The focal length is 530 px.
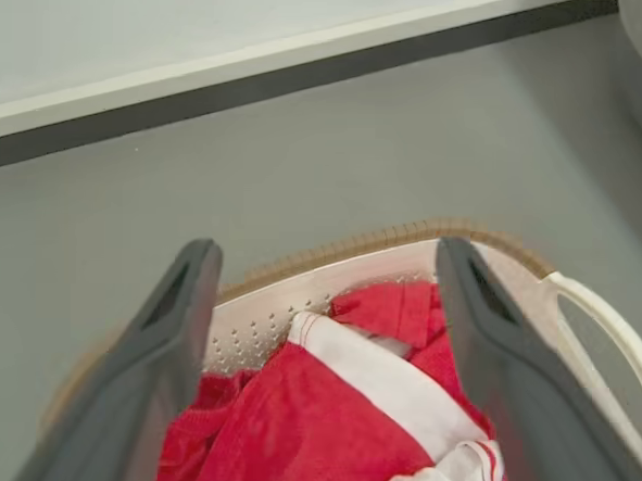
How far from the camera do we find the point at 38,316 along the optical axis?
437mm

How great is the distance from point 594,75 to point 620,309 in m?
0.29

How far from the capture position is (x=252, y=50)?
0.49m

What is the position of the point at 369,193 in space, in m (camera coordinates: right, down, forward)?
(0.048, -0.046, 0.511)

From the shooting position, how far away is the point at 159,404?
0.08m

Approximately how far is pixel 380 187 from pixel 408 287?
190 millimetres

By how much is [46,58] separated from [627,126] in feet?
1.90

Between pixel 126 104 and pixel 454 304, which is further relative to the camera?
pixel 126 104

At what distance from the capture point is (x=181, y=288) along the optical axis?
95 millimetres

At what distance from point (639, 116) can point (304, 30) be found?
0.34 metres

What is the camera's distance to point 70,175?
49.8 centimetres

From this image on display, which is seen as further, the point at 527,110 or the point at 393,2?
the point at 527,110

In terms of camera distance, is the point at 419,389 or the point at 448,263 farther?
the point at 419,389

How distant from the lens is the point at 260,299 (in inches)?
12.69

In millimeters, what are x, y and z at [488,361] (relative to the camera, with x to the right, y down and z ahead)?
(25, 18, 80)

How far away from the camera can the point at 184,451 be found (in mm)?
321

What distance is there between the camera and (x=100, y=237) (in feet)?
1.55

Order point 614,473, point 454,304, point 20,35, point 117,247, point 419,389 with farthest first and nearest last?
point 117,247, point 20,35, point 419,389, point 454,304, point 614,473

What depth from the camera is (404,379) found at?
317 mm

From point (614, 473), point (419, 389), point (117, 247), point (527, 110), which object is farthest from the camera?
point (527, 110)

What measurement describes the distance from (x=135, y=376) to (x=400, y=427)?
0.26m

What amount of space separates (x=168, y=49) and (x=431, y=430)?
0.38 m

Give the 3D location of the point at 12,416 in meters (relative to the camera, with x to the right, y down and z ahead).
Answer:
(-0.233, 0.133, 0.401)
